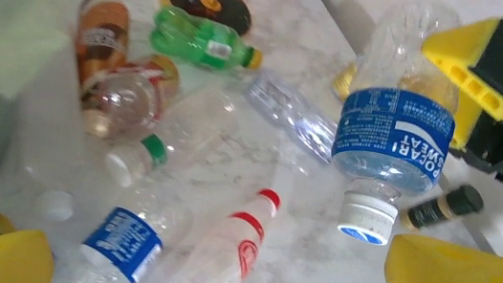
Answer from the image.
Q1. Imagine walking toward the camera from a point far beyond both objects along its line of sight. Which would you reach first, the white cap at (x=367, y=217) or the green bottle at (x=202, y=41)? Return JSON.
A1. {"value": "the green bottle"}

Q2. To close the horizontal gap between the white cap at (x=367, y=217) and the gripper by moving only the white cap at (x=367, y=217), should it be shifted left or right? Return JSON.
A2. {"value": "left"}

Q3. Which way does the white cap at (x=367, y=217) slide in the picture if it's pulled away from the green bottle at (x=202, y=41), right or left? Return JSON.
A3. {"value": "right"}

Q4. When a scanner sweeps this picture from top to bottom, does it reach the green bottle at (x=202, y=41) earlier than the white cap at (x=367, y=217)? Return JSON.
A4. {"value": "yes"}

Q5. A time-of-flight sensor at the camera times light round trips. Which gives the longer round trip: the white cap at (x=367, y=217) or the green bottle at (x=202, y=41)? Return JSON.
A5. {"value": "the green bottle"}

